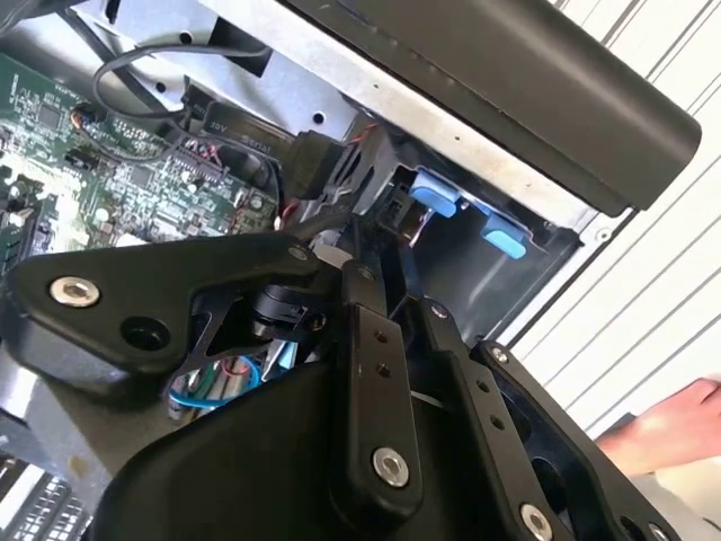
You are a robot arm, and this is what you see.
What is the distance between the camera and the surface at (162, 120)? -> Looking through the camera, the surface at (162, 120) is about 0.273 m away.
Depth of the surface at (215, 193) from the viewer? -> In this image, the depth of the surface at (215, 193) is roughly 0.293 m.
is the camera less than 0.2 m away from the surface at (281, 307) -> yes
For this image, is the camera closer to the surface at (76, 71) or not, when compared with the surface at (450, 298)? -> no
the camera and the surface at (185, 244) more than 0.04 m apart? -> yes
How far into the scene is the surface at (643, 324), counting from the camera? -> In this image, the depth of the surface at (643, 324) is roughly 0.372 m.
